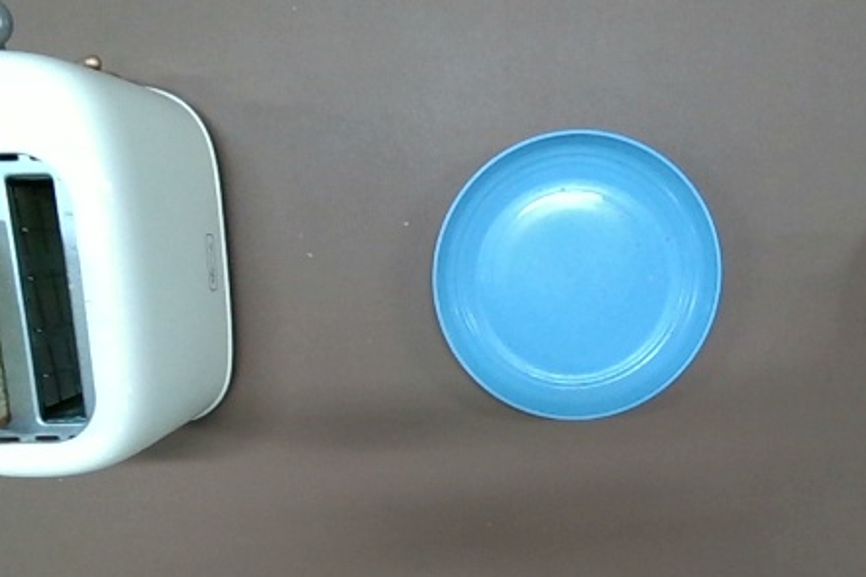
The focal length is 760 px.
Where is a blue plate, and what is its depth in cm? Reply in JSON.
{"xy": [576, 258], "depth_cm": 54.0}
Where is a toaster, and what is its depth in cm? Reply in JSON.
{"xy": [87, 171], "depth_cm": 38.2}
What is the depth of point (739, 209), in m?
0.538
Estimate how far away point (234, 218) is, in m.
0.542
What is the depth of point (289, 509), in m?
0.589
